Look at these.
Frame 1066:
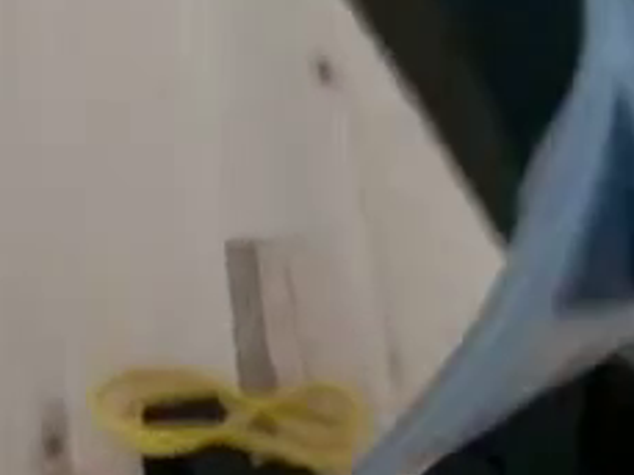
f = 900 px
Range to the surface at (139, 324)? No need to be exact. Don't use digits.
Twenty-eight centimetres
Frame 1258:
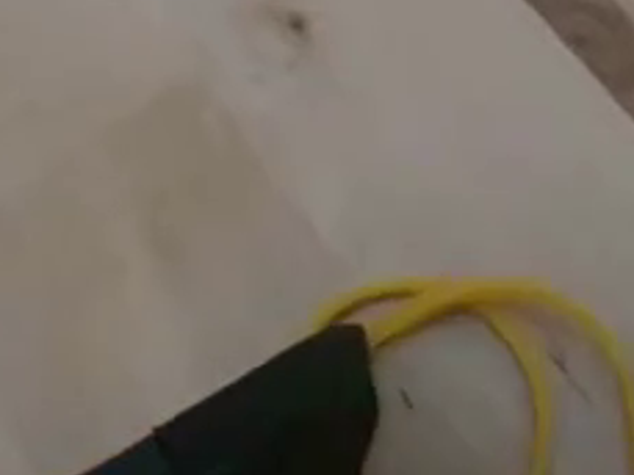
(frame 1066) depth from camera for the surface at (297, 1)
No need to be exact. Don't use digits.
Thirty-two centimetres
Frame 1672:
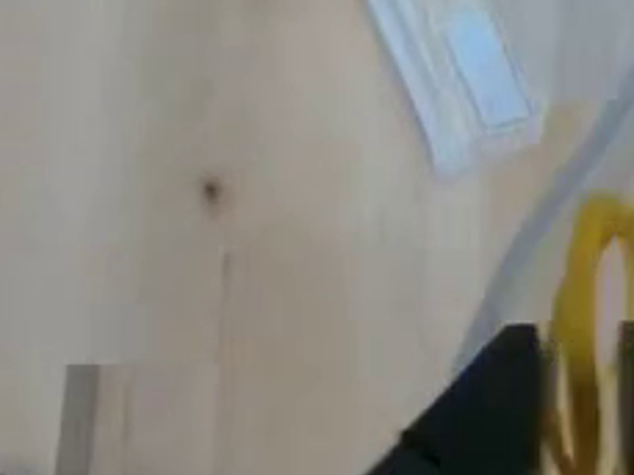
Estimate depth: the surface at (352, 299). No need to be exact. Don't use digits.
Thirty centimetres
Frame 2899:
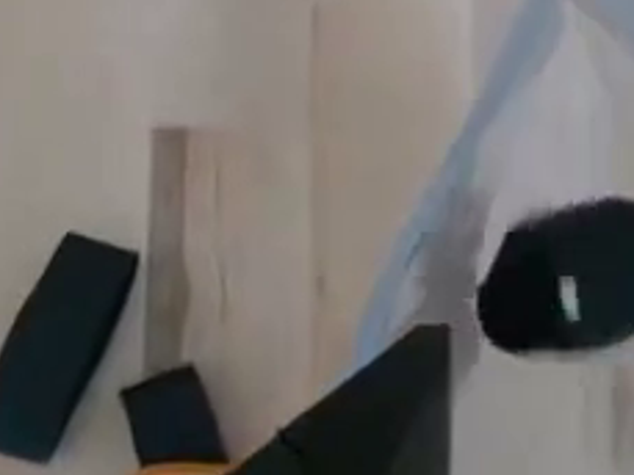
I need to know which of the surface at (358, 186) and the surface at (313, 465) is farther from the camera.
The surface at (358, 186)
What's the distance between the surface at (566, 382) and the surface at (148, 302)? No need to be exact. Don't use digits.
Twelve centimetres
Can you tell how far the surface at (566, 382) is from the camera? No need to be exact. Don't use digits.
Twenty-five centimetres
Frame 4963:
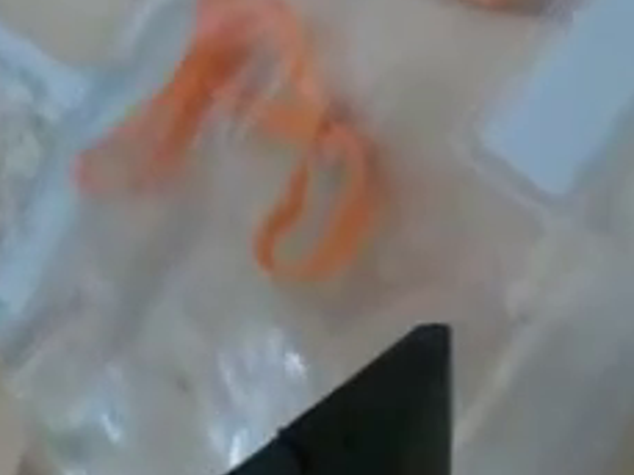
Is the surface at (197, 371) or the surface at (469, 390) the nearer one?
The surface at (469, 390)
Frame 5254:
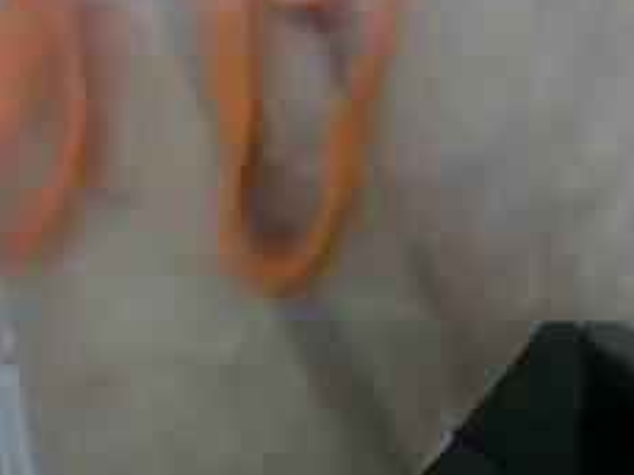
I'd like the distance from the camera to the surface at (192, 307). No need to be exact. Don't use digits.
Eleven centimetres
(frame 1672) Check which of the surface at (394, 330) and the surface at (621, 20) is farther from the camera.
The surface at (621, 20)
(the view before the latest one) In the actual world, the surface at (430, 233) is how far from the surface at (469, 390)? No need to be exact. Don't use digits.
Three centimetres
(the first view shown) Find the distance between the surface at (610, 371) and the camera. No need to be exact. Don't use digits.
Eight centimetres
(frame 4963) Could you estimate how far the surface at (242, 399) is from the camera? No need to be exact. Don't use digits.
Eighteen centimetres
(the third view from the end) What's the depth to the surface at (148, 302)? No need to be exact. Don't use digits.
Twenty-five centimetres
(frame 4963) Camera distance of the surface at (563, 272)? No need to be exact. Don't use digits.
Thirteen centimetres
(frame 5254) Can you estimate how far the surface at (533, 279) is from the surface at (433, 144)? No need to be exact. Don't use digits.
Two centimetres
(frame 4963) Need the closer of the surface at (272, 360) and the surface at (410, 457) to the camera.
The surface at (410, 457)
